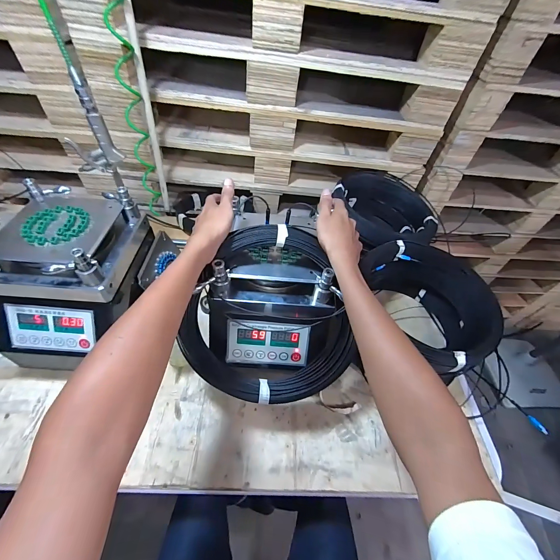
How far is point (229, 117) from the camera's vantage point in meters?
0.958

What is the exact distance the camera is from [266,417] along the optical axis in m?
0.573

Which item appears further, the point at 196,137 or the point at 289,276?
the point at 196,137

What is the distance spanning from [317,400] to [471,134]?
892 millimetres

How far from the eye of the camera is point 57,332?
509 millimetres

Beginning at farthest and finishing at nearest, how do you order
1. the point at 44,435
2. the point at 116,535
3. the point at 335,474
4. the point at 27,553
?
the point at 116,535, the point at 335,474, the point at 44,435, the point at 27,553

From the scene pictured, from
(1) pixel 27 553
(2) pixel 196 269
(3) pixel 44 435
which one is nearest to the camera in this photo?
(1) pixel 27 553

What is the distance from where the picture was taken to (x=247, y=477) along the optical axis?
50.3 centimetres

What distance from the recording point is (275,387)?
0.489 meters

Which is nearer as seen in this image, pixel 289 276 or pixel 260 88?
pixel 289 276

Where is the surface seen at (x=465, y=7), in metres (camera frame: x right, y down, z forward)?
(0.413, -0.605, 0.612)

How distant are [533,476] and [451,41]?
5.770 ft

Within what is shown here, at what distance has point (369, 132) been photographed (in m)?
0.934

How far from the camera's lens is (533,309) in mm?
1559

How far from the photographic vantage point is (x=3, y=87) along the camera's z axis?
0.764 meters

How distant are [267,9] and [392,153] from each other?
528 millimetres

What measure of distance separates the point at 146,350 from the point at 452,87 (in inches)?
37.90

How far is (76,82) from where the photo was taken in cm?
46.5

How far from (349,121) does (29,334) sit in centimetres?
91.8

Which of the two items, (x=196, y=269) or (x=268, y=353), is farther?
(x=268, y=353)

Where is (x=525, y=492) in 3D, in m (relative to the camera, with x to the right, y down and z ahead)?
(1.113, 0.964, 1.252)

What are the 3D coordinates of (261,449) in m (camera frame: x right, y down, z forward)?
(-0.035, 0.325, 0.530)

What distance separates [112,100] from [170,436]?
0.883 m
